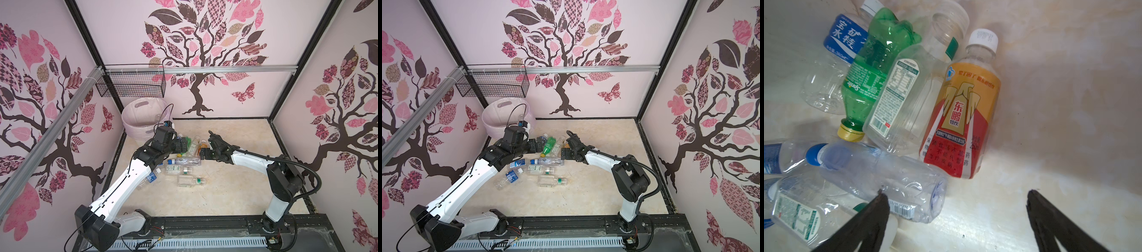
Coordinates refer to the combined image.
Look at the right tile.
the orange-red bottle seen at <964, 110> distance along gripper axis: 48 mm
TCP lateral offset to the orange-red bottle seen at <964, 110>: Right 8 mm
